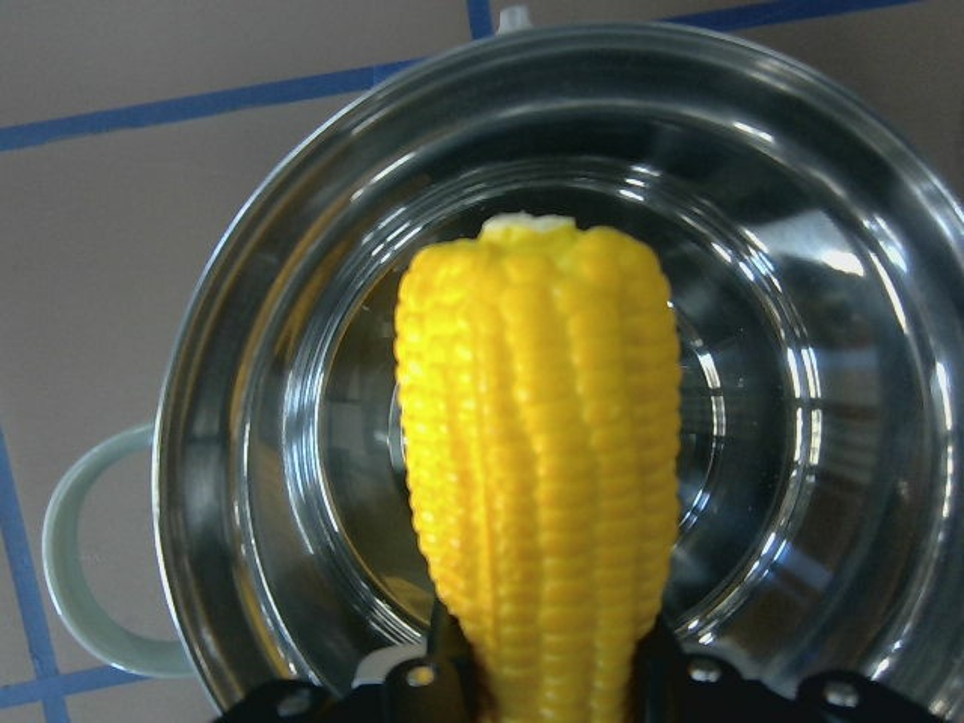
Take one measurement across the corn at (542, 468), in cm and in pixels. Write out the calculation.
Physical size ≈ 4.8 cm
Endpoints: (407, 468), (674, 468)
Size in pixels = 674 - 407 = 267 px
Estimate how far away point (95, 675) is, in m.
0.311
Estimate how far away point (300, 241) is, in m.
0.188
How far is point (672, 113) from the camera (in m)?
0.198
